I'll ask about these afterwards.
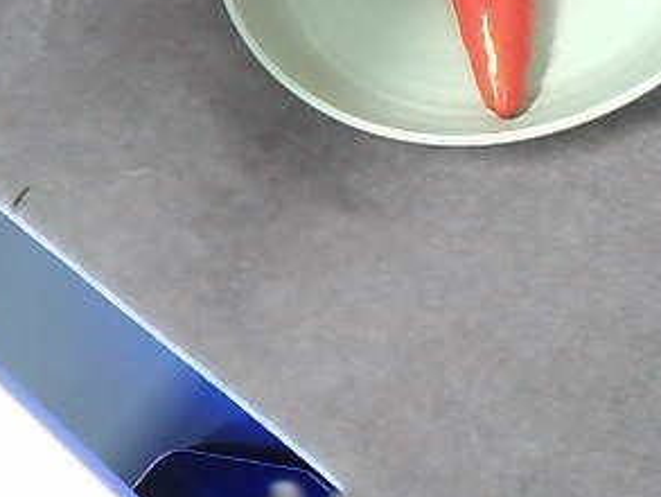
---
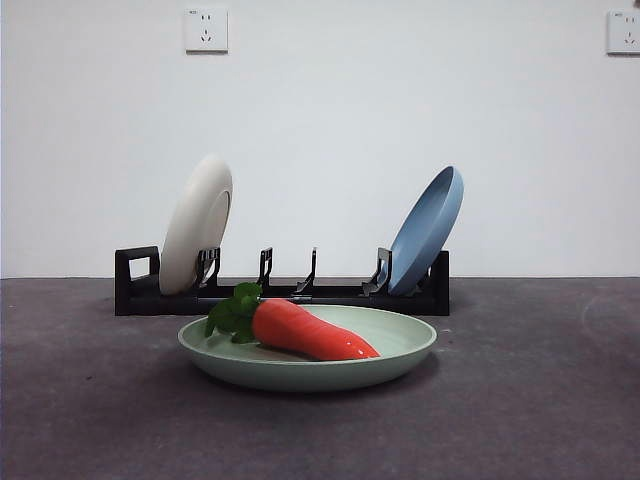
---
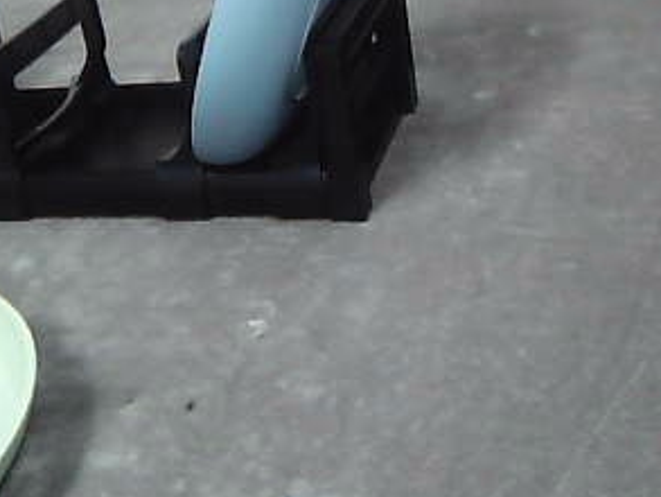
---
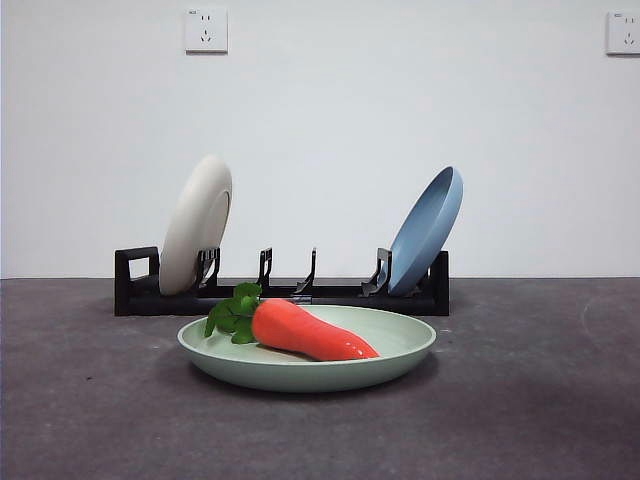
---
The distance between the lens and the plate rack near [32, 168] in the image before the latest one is 49 centimetres.
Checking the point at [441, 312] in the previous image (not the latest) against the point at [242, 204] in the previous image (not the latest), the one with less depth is the point at [441, 312] in the previous image (not the latest).
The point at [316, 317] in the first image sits 35 centimetres from the camera.
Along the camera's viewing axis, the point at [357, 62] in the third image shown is 44 centimetres out.
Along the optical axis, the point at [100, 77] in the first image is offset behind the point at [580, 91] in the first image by 6 centimetres.
